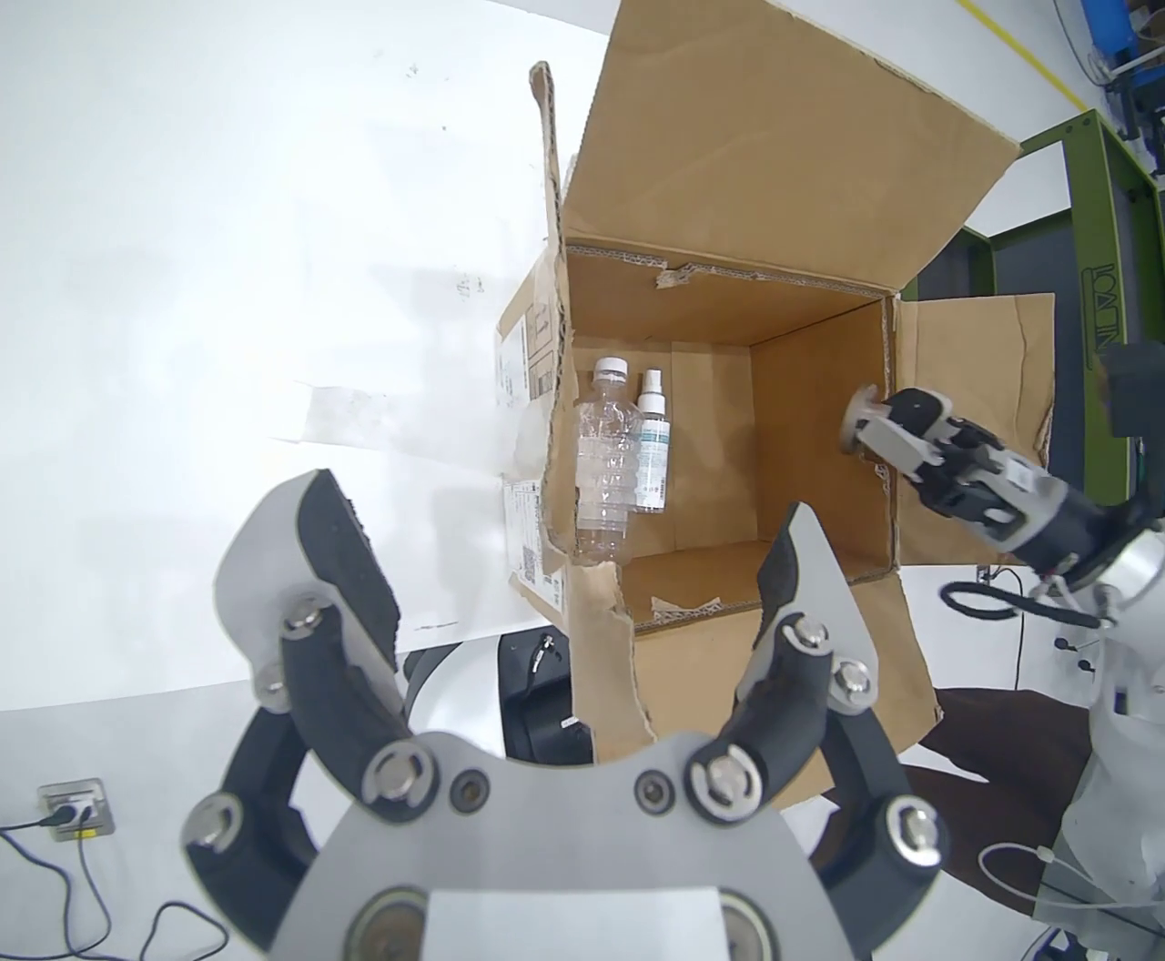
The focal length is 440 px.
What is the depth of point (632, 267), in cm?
27.7
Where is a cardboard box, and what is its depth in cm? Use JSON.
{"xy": [762, 181], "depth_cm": 24.2}
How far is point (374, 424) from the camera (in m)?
0.356
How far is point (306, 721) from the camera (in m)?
0.066
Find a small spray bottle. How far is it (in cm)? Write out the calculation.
Position in the image: (657, 431)
Endpoints: (651, 512), (654, 369)
Size in the image = √((654 − 651)² + (512 − 369)²) = 143 px
Real size ≈ 13.8 cm
Distance from the camera = focal length × real size / size in the image = 440 × 13.8 / 143 = 42.5 cm
